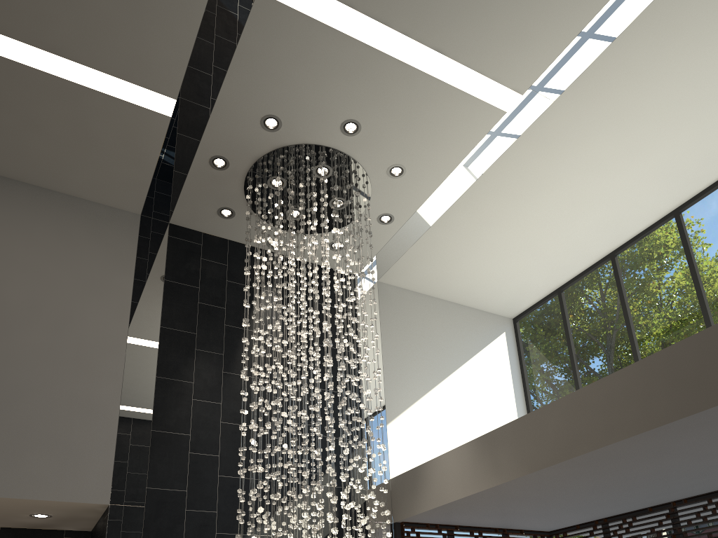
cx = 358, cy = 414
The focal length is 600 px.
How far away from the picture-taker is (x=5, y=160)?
5666 mm

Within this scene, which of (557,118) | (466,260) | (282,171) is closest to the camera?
(557,118)

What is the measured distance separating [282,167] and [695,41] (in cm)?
365

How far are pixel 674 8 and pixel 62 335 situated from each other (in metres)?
5.74

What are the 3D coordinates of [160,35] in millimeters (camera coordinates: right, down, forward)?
(-1512, -2883, 4597)

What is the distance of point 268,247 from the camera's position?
23.2 feet

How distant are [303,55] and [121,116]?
171 cm

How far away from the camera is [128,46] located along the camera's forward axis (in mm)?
4668

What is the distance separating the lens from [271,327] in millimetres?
5228

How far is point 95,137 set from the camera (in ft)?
17.9

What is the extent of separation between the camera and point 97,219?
6.18 metres

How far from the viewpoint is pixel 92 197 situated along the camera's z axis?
618 cm

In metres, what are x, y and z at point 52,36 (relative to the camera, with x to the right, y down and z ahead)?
(-2.32, -2.86, 4.57)

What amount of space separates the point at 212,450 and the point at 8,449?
1.74 meters

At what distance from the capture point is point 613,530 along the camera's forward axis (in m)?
6.79

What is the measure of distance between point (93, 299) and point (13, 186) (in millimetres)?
1339

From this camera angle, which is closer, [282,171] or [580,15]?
[580,15]

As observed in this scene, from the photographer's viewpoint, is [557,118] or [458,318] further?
[458,318]

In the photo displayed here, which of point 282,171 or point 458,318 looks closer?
point 282,171

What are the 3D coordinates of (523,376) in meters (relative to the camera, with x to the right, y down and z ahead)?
(2.31, -0.53, 8.50)

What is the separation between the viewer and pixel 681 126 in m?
5.64

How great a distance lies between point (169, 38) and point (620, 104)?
3.85 meters

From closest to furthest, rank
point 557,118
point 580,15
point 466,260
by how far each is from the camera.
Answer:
point 580,15
point 557,118
point 466,260
